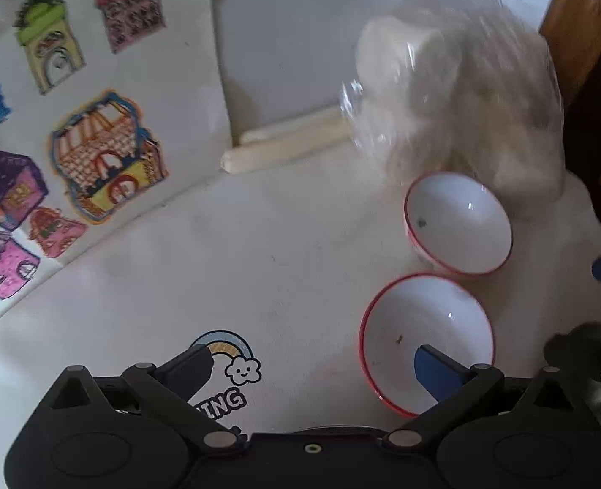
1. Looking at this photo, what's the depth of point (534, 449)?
That's 1.6 in.
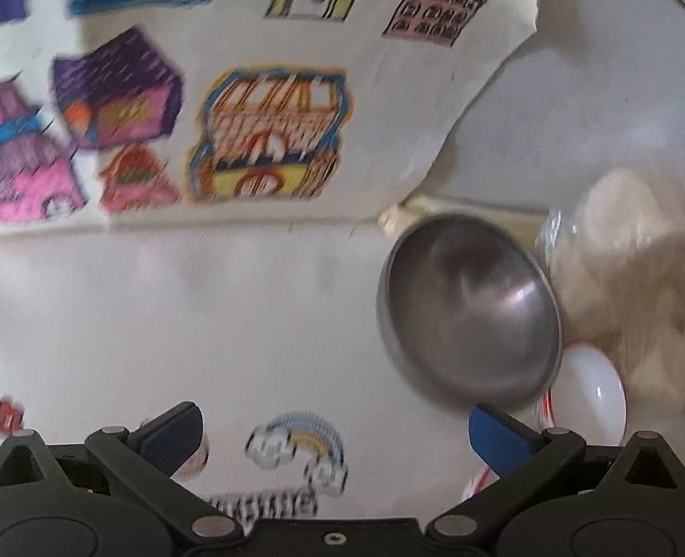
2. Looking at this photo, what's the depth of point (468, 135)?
That's 9.3 in.
